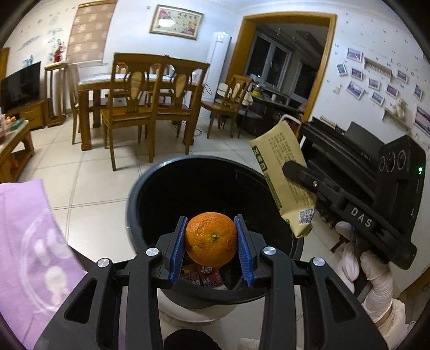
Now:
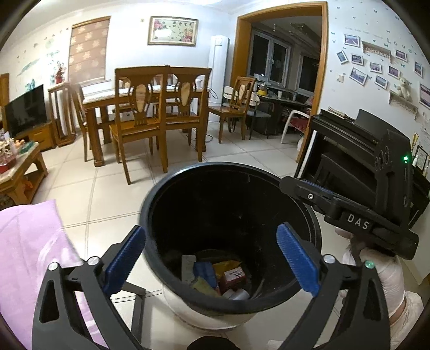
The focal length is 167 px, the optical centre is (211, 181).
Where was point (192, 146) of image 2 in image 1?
[180, 139]
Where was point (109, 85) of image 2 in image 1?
[105, 69]
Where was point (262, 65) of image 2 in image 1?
[260, 67]
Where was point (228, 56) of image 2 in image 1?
[227, 53]
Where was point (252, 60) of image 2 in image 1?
[250, 61]
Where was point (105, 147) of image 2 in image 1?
[94, 132]
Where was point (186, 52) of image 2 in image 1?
[186, 44]
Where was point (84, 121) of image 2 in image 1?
[76, 103]
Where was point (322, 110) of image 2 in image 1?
[313, 118]
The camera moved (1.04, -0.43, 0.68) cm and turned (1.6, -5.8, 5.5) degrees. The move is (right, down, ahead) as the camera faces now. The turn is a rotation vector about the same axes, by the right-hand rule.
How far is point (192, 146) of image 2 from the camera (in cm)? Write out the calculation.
Same point in image 1: (180, 139)
Lens distortion: small
Corrected for the turn = (180, 139) rotated by (-1.6, 5.8, -5.5) degrees = (194, 147)
Disparity in x = 194 - 192 = 2 px, too small to triangulate
Depth by eye ~ 218.8 cm
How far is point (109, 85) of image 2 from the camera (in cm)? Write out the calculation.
Same point in image 1: (105, 69)
Lens distortion: too large to triangulate
Depth by eye ~ 232.9 cm
